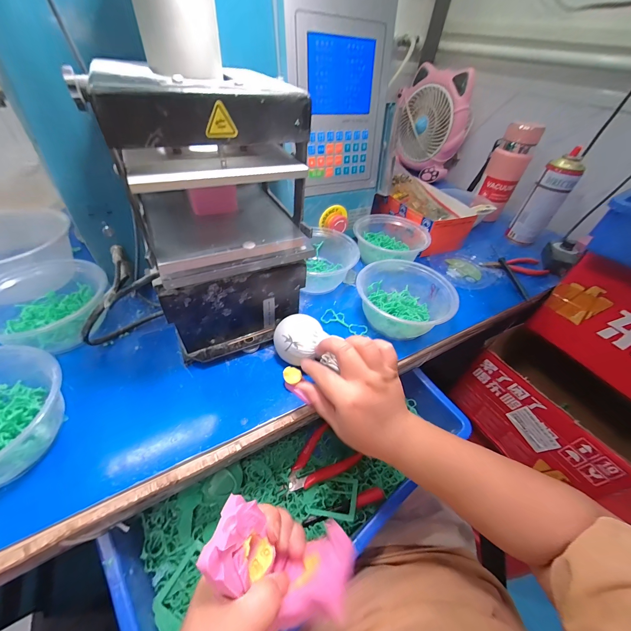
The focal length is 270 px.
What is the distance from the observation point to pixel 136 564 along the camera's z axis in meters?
0.28

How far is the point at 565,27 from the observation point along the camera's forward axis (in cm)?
52.7

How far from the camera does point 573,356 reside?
0.51m

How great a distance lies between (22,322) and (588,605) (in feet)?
2.01

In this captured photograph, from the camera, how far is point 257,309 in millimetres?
332

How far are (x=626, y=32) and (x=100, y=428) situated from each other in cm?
93.5

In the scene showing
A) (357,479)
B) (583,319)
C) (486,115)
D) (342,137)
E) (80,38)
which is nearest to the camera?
(80,38)

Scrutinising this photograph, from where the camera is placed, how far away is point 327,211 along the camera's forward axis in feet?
1.57

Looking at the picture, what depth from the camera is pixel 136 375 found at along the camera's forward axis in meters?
0.32

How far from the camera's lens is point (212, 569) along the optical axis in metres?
0.17

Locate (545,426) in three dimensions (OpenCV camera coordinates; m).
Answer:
(0.394, 0.190, 0.464)

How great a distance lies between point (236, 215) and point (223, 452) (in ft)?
0.81

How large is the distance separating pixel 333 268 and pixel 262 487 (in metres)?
0.34

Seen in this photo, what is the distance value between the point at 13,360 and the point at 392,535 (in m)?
0.48

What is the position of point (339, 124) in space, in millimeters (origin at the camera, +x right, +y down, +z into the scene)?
(35, -284, 404)

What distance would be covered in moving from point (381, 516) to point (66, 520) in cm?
30.1

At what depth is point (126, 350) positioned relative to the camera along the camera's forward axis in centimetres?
34.4

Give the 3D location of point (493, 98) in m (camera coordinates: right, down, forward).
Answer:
(0.458, -0.559, 0.698)

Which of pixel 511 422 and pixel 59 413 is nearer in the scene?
pixel 59 413

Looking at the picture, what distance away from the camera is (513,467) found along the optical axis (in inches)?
10.99

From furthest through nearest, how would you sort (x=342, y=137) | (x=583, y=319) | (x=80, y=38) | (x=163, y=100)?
(x=583, y=319), (x=342, y=137), (x=80, y=38), (x=163, y=100)

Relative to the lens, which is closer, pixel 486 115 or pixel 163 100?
pixel 163 100

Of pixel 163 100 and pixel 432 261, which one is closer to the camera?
pixel 163 100
